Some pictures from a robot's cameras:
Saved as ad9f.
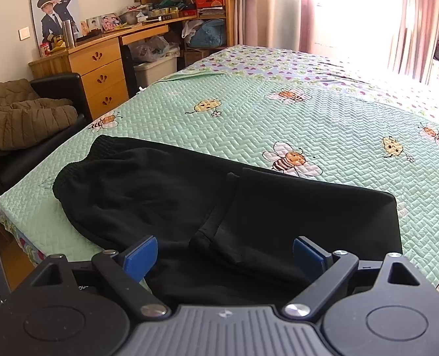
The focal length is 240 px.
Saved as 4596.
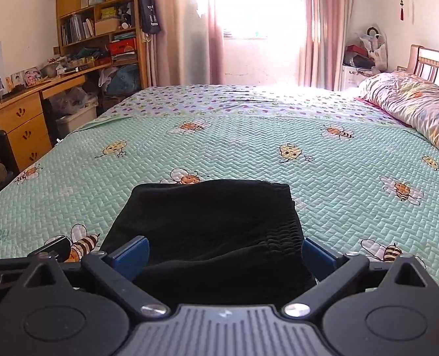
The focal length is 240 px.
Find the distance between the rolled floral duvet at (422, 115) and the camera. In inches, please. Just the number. 32.6
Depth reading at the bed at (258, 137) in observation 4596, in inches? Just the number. 32.6
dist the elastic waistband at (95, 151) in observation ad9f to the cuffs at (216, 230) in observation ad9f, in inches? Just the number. 13.0
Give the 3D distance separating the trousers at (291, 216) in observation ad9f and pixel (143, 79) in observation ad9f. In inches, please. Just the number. 79.3
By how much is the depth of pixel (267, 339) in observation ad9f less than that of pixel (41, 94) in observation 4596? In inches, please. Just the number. 49.1
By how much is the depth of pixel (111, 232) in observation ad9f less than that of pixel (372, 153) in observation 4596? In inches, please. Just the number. 14.7
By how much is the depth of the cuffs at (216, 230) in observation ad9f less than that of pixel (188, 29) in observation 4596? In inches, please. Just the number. 69.7
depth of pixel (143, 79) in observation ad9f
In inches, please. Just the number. 77.6
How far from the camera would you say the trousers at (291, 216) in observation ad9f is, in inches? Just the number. 14.5
